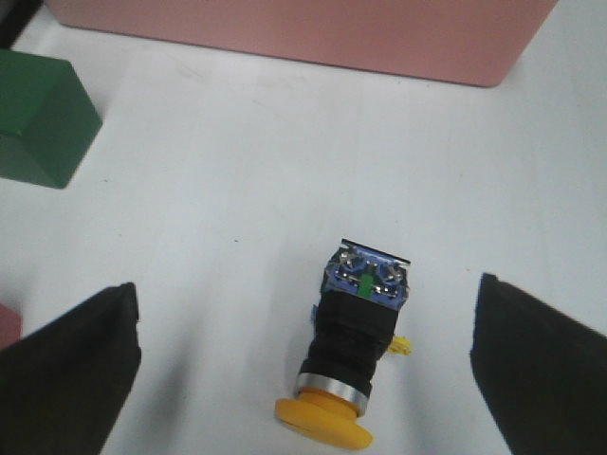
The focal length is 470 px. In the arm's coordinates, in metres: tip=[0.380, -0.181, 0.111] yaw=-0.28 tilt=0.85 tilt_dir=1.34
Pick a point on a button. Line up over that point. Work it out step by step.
Button: pixel (352, 355)
Where the gripper would land: (304, 382)
Offset right in the picture ≈ 0.018 m
Offset up in the picture ≈ 0.009 m
Picture right, in the arm's axes = (cos(yaw), sin(yaw)) = (cos(-0.28), sin(-0.28)) = (0.961, -0.276)
Picture up, in the arm's axes = (-sin(yaw), cos(yaw)) = (0.276, 0.961)
Move = offset right × picture right + offset up × picture up = 0.018 × (0.961, -0.276) + 0.009 × (0.276, 0.961) = (0.020, 0.004) m
Goal = tip + move = (0.380, -0.181) + (0.020, 0.004) = (0.400, -0.177) m
Length of the move = √(0.020² + 0.004²) = 0.02040 m
Lined up to begin with (within 0.02 m)? 0.02040 ≥ 0.02, so no
